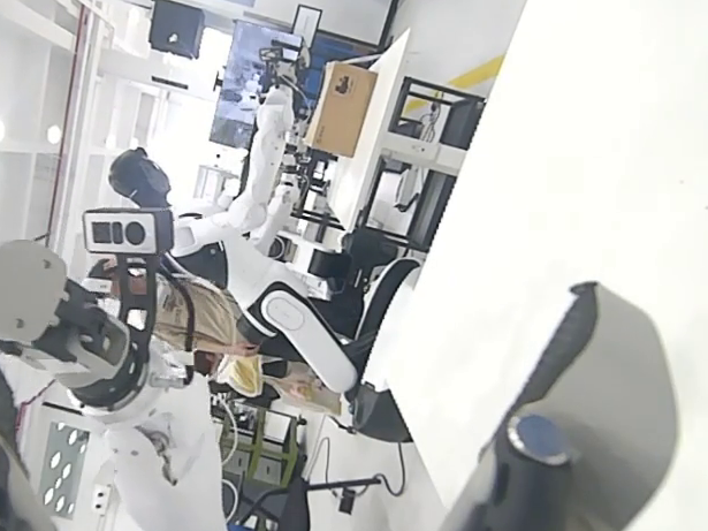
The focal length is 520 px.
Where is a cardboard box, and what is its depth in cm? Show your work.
Position in the image: (347, 92)
Edge pixels: (330, 153), (352, 65)
Apparent size = √((352 - 330)² + (153 - 65)²) = 91 px
Actual size ≈ 30.3 cm
Depth = focal length × actual size / apparent size = 520 × 30.3 / 91 = 173.1 cm
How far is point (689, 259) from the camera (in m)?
0.261
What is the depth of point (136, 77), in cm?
529.5
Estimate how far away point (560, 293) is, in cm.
36.3
